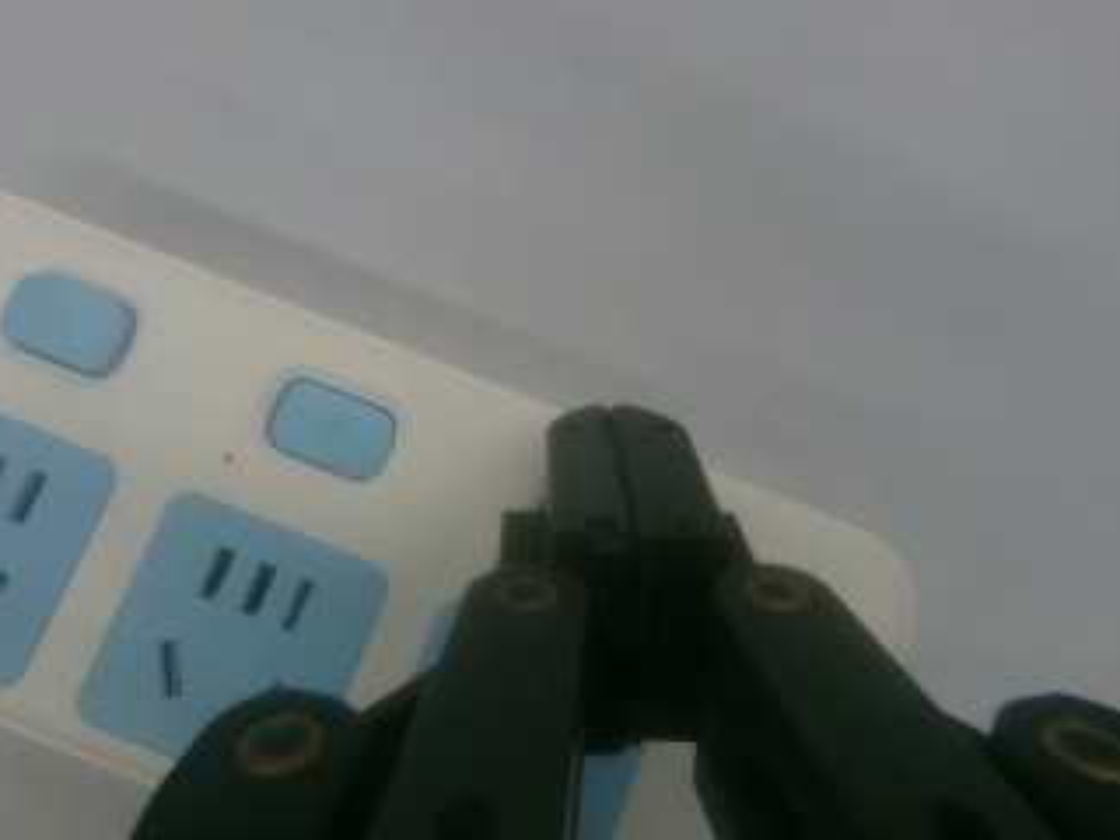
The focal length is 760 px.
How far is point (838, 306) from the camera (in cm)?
15.3
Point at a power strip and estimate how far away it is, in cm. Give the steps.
Position in the image: (159, 491)
Edges: (51, 745), (230, 285)
Size in pixels = √((230 − 51)² + (745 − 285)²) = 494 px
Physical size ≈ 6.9 cm
Distance from the camera = focal length × physical size / size in pixels = 760 × 6.9 / 494 = 10.6 cm
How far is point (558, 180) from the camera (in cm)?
15.3
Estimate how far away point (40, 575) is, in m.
0.107
